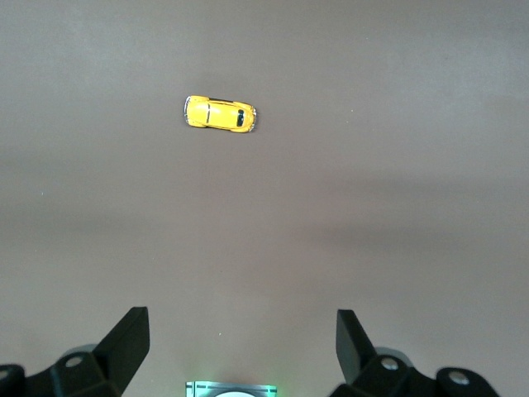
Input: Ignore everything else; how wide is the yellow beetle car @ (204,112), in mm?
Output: roughly 45 mm
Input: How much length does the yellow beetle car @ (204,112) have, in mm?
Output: Around 114 mm, longest side.
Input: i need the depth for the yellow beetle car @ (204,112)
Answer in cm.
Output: That's 49.3 cm.
